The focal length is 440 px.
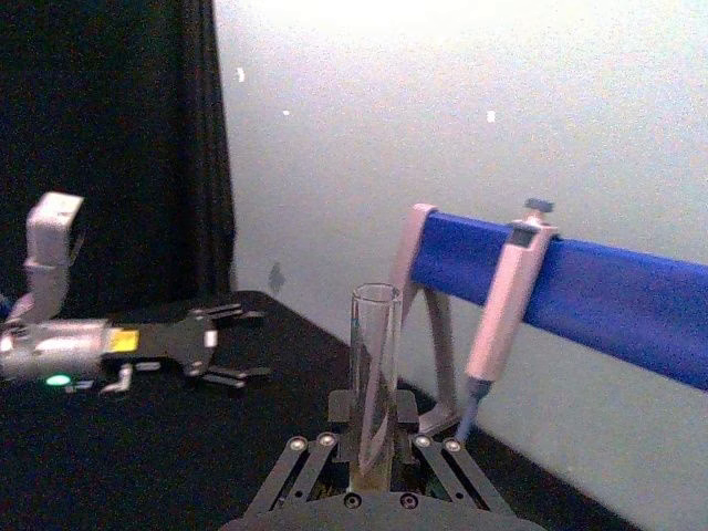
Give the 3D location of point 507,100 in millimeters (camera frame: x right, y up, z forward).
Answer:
(160, 170, 445)

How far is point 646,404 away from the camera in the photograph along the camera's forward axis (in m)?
0.38

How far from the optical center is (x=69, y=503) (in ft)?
1.30

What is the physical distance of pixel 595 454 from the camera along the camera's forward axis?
1.382 feet

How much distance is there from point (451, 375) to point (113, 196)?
810 millimetres

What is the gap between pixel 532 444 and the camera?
475mm

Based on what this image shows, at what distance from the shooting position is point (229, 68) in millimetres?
945

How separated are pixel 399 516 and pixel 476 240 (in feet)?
0.98

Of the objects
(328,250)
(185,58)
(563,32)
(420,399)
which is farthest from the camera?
(185,58)

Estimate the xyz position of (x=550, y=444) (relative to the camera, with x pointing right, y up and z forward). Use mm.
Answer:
(211, -189, 458)

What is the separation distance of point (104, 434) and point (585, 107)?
0.60m

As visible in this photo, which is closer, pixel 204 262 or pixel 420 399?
pixel 420 399

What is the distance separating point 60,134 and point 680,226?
1003mm

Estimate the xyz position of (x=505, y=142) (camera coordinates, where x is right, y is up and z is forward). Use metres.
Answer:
(0.161, 0.130, 0.455)

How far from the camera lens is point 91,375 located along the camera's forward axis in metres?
0.39

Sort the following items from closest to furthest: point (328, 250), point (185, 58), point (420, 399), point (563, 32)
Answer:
point (563, 32), point (420, 399), point (328, 250), point (185, 58)

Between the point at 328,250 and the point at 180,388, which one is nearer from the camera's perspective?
the point at 180,388

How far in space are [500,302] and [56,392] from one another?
0.57 metres

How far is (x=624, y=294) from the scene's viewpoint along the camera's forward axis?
0.906 ft

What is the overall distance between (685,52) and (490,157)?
0.598 feet

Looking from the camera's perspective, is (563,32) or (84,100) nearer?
(563,32)

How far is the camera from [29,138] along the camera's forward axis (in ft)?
2.70

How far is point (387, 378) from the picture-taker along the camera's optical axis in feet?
0.45
